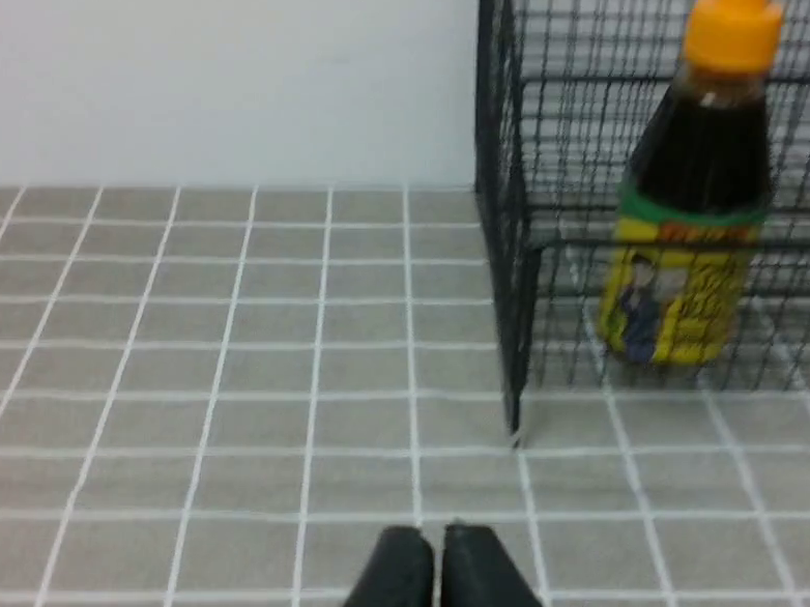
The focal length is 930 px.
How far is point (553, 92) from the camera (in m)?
0.557
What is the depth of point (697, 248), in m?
0.348
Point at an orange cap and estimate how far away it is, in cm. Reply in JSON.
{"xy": [731, 40], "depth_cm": 31.6}
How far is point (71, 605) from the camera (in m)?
0.349
